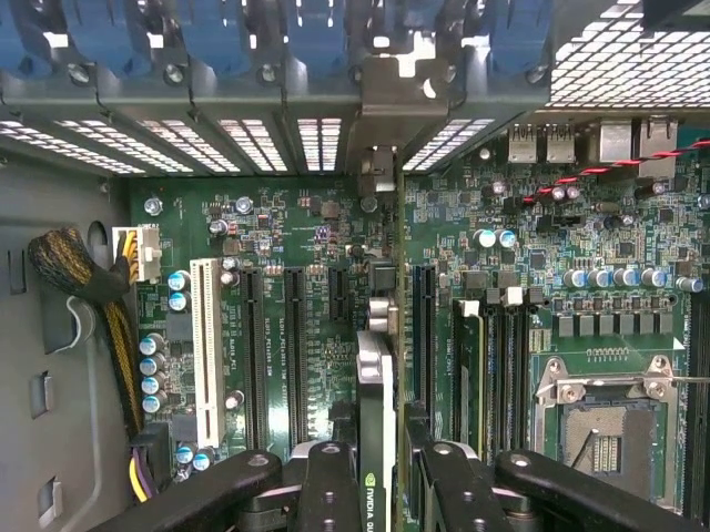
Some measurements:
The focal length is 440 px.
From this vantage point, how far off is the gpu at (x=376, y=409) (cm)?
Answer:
13.7cm.
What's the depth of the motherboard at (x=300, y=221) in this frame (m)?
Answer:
0.209m.
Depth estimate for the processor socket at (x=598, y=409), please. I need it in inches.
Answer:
8.7in.
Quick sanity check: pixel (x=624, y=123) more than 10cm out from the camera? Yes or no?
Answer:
Yes.
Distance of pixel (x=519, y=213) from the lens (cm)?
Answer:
21.4cm.
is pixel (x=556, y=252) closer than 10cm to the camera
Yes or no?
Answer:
No.
